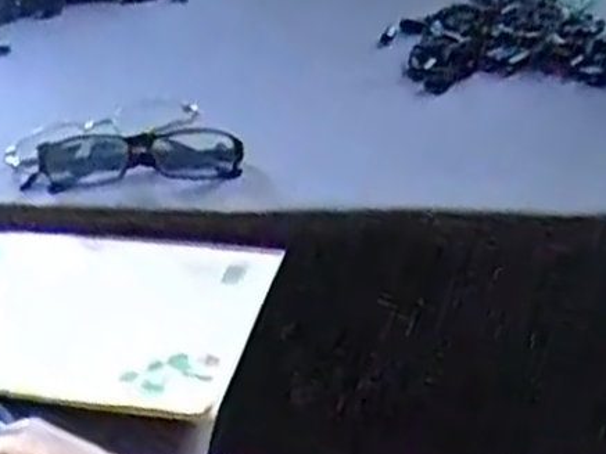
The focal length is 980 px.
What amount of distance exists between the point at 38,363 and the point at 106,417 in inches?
1.84

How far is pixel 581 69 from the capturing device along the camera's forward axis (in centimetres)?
74.7

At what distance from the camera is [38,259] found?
0.586 metres

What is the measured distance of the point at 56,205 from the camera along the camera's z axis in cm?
62.5

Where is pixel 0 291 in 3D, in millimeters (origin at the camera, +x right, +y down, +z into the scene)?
(-174, 37, 555)

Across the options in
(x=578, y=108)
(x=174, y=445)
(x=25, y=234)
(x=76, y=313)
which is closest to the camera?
(x=174, y=445)

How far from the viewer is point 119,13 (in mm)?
913

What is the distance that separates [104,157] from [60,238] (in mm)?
70

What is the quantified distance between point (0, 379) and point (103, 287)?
0.294ft

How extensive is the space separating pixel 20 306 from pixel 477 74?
387 mm

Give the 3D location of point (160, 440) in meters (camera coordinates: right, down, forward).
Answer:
(-0.070, 0.105, 0.476)

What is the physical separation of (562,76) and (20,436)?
20.20 inches

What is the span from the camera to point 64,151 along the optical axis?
0.660m

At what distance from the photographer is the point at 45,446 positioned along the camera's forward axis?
0.380 m

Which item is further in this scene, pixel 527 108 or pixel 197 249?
pixel 527 108

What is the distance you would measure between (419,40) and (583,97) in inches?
5.32

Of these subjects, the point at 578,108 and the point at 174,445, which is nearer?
the point at 174,445

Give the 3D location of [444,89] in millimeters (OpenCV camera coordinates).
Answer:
(108, -105, 754)

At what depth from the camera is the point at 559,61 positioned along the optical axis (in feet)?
2.469

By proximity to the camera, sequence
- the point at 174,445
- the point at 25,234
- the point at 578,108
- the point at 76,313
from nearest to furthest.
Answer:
the point at 174,445, the point at 76,313, the point at 25,234, the point at 578,108

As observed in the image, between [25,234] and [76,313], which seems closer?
[76,313]

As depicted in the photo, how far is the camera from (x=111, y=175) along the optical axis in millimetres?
641

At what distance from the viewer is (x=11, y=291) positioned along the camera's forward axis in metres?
0.555
